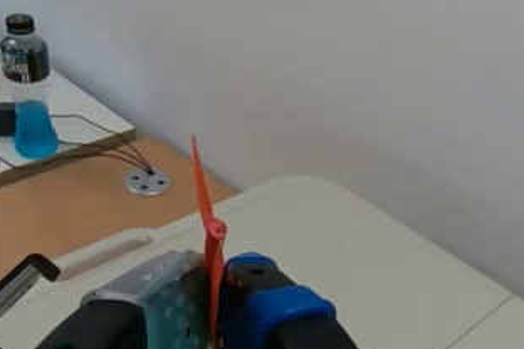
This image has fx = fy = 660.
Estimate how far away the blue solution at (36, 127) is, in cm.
108.8
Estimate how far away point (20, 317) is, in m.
0.53
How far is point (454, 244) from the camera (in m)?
0.82
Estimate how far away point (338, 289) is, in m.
0.60
